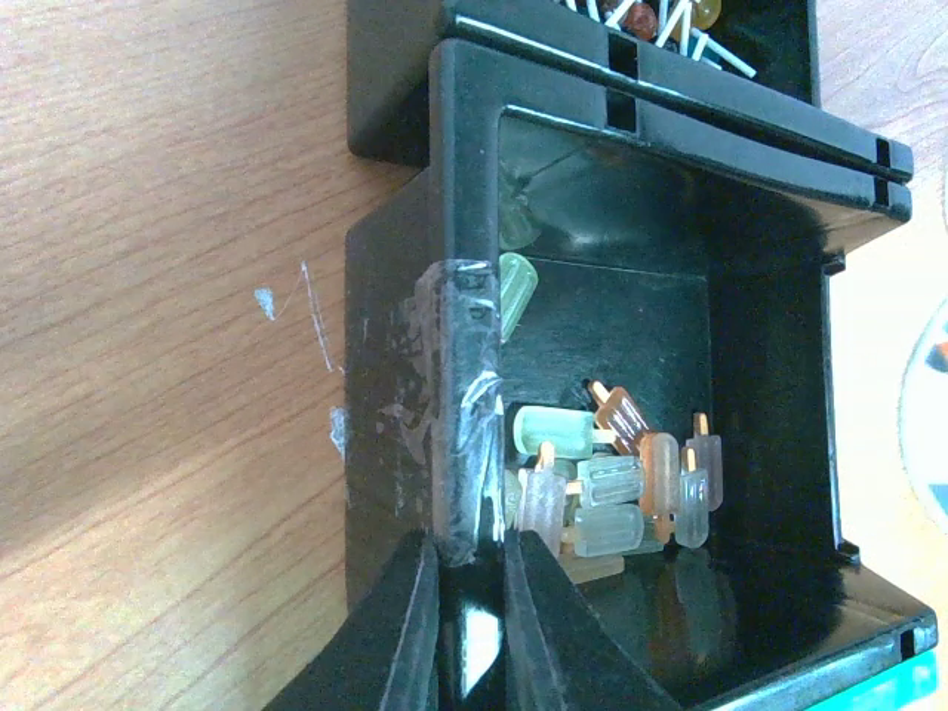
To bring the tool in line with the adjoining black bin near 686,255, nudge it right.
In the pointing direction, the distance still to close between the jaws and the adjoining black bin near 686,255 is 11.3 centimetres.
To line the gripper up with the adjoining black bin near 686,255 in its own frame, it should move 7.0 centimetres right and 2.3 centimetres up.
